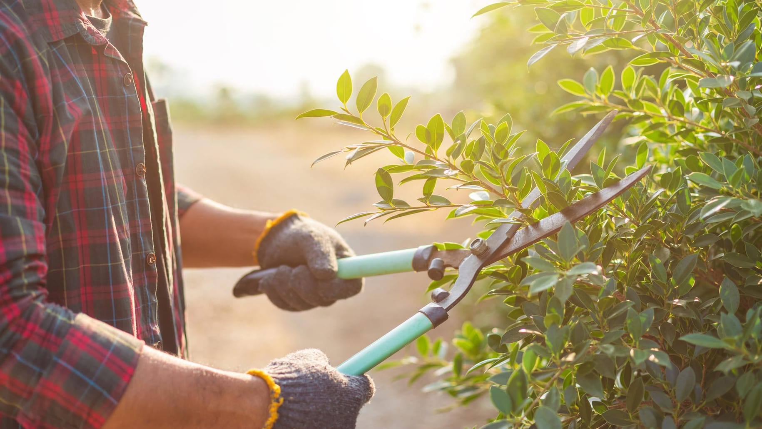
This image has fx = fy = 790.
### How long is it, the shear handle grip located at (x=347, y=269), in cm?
25 cm.

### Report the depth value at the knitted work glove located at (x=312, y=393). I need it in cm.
77 cm.

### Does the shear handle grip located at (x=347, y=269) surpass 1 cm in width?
Yep.

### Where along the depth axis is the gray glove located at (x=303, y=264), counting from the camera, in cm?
106 cm.

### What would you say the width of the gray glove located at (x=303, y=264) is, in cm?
12 cm.

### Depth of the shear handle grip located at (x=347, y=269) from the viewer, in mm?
999 mm.

